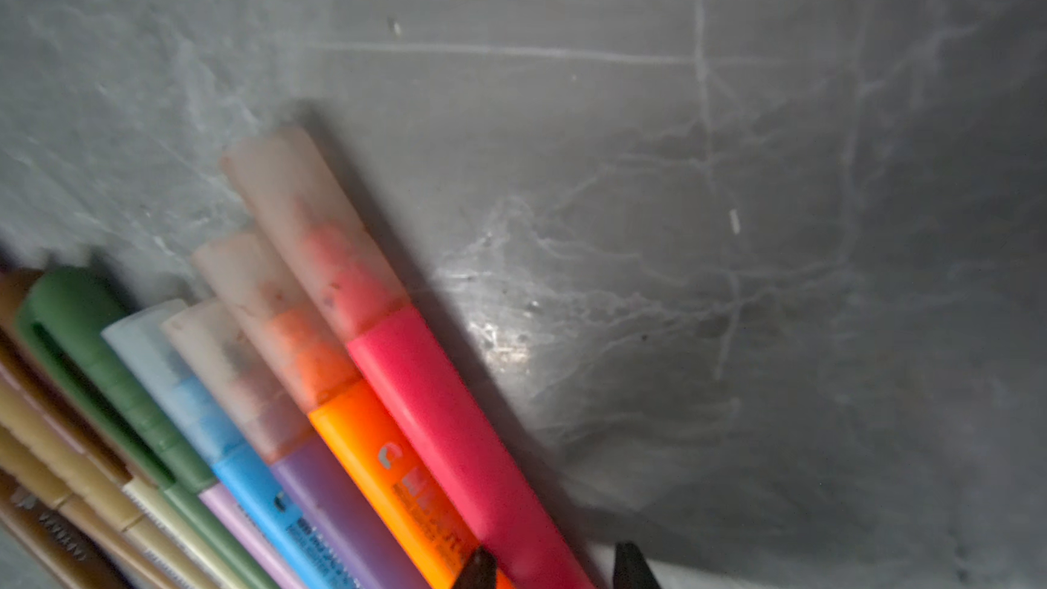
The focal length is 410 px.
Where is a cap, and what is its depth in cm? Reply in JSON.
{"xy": [278, 174], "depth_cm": 7.6}
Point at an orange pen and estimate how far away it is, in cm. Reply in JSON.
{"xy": [238, 262], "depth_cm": 7.9}
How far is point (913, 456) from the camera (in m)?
0.08
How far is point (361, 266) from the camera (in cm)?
7.9
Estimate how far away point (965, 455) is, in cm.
7.8
